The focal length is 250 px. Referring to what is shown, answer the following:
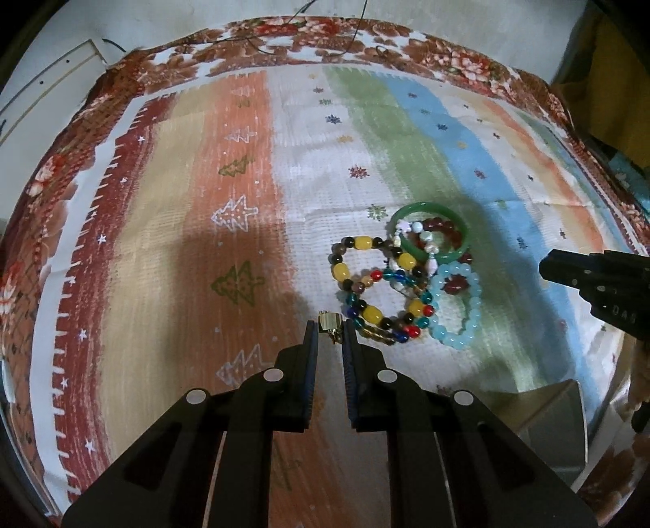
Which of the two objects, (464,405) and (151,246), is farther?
(151,246)

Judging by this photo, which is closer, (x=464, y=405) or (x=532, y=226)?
(x=464, y=405)

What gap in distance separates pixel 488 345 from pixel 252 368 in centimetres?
19.7

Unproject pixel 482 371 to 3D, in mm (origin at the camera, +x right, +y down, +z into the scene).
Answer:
(131, 88, 172)

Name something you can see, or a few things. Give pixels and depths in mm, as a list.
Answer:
- small gold clasp [328,323]: 127 mm

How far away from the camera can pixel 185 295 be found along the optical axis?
175 millimetres

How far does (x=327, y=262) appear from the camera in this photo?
0.20 m

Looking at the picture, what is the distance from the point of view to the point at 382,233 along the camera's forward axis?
0.733 feet

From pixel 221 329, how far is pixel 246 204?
119 millimetres

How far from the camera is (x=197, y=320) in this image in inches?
6.60

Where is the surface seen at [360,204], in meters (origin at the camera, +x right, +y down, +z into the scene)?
(0.030, -0.062, 0.237)

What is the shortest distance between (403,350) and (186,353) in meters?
0.16

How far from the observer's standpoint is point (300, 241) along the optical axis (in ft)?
0.69

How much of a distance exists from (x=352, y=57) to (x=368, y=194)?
0.52m

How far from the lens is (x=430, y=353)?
17.5 centimetres

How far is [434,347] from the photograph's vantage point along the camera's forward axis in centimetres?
17.8

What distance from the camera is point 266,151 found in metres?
0.26
